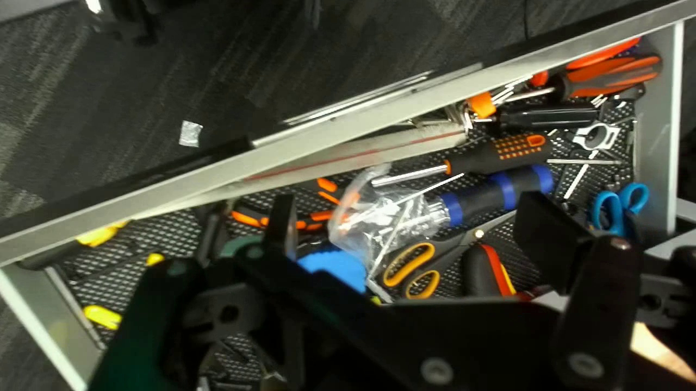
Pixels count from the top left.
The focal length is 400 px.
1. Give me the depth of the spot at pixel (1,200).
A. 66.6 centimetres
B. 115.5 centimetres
B.
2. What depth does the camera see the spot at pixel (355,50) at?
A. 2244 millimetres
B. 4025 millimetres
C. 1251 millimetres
C.
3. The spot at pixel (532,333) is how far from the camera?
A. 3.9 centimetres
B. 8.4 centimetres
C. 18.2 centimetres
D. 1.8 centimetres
B.
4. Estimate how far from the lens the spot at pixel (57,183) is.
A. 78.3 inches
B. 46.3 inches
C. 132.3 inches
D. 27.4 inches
B.
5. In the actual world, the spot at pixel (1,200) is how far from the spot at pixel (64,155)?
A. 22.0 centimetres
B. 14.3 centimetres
A.
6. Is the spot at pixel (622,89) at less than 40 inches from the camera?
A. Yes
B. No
A.
